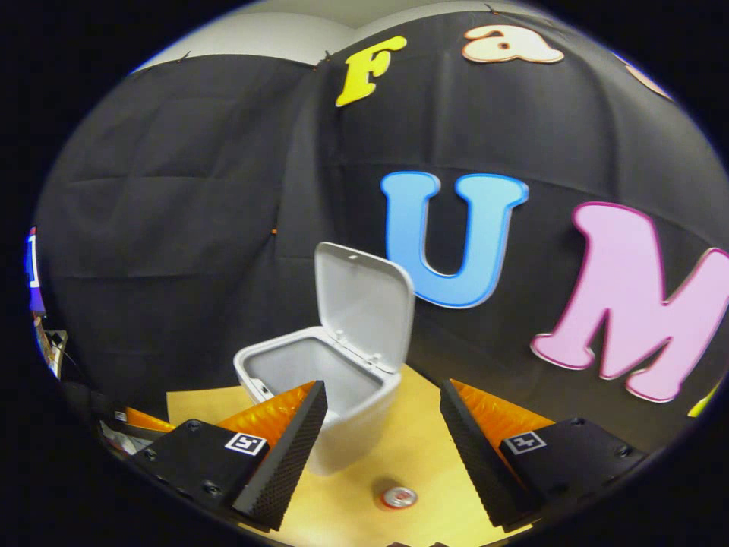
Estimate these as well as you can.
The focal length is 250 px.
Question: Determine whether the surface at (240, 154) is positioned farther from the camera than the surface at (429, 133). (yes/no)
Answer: yes

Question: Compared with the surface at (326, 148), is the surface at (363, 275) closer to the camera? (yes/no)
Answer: yes

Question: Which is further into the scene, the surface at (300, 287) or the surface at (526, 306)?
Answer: the surface at (300, 287)

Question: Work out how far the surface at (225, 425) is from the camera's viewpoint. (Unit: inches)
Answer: 3.2 inches

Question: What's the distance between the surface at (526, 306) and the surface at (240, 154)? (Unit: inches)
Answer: 41.0 inches

